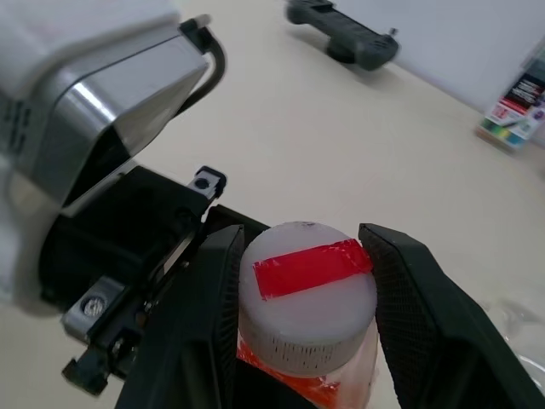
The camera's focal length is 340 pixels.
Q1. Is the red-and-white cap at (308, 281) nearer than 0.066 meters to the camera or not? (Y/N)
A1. N

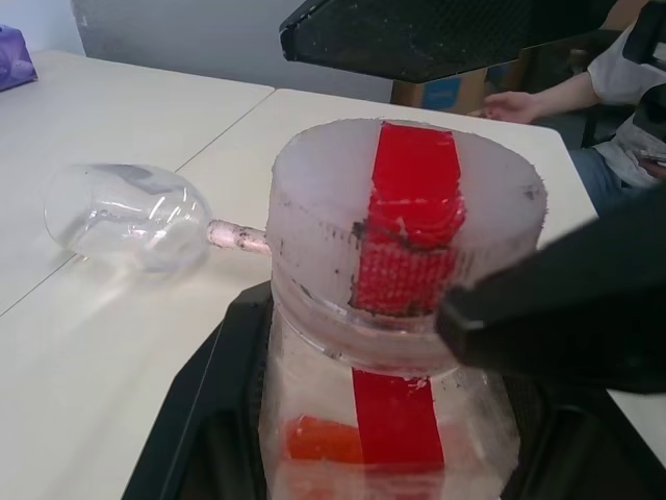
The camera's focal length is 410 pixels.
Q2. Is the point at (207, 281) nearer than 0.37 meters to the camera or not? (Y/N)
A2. Y

